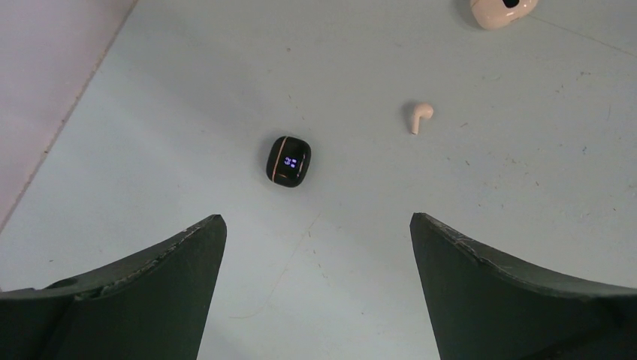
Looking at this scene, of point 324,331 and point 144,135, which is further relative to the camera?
point 144,135

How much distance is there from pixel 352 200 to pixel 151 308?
0.27m

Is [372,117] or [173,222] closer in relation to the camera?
[372,117]

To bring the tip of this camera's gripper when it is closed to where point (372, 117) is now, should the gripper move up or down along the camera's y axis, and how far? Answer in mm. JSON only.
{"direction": "up", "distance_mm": 86}

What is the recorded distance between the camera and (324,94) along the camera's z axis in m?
0.36

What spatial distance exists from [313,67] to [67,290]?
0.34 metres

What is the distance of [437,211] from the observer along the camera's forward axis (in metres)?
0.32

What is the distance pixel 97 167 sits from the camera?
0.45m

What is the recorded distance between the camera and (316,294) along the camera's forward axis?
345mm

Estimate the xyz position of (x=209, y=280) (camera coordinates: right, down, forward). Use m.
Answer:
(-0.045, 0.041, 0.131)

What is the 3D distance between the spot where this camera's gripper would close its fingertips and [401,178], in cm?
20.0

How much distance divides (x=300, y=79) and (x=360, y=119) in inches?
3.44

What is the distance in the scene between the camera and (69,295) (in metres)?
0.06

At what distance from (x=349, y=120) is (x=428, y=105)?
8.2 centimetres

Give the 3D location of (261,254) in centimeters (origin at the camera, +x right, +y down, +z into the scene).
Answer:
(-6.7, 8.4, 36.7)

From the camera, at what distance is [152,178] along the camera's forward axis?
1.380 ft

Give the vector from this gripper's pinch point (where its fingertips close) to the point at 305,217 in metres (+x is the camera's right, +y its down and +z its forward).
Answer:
(-0.015, 0.022, 0.206)

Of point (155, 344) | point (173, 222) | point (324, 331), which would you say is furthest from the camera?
point (173, 222)

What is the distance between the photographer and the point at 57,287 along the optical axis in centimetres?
7.1

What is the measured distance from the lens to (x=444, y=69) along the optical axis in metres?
0.33

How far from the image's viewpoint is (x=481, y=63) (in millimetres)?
316

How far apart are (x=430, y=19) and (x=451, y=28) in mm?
24

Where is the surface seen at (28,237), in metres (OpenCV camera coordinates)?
(-0.437, 0.085, 0.480)

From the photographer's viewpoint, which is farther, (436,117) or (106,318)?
(436,117)

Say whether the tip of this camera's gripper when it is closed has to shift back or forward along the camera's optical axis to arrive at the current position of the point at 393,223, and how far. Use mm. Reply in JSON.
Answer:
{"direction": "forward", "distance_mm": 179}

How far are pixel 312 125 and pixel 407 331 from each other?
23.4 cm

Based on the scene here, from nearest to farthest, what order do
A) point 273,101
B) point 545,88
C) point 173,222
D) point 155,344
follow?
point 155,344 → point 545,88 → point 273,101 → point 173,222
